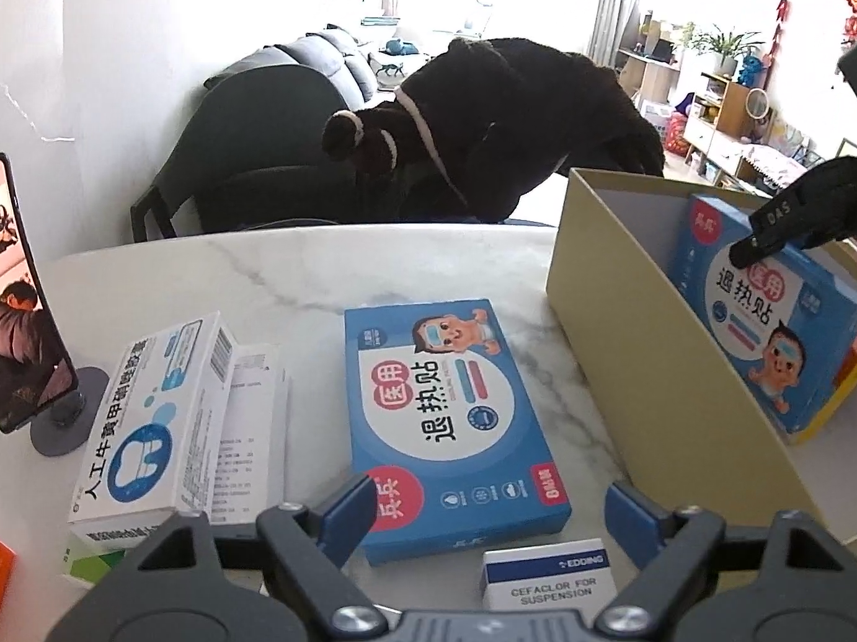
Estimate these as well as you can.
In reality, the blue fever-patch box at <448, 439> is 10.4 centimetres wide.
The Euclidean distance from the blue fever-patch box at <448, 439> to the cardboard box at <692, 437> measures 12.5 centimetres.
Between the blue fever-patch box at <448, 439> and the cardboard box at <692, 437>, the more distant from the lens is the blue fever-patch box.
